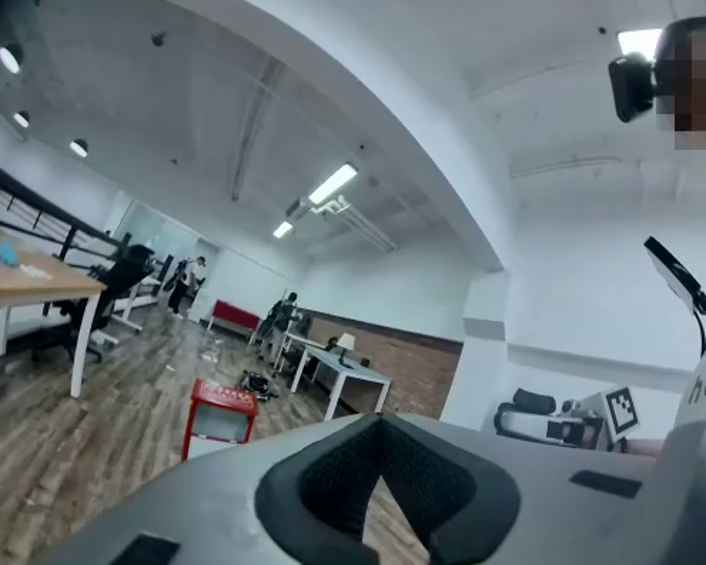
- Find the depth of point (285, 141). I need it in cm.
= 297.2
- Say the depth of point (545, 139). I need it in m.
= 1.327
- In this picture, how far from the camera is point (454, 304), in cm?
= 221.9
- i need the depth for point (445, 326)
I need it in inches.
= 86.5
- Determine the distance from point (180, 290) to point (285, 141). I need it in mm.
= 3669
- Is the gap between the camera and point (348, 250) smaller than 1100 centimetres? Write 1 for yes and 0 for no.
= 1
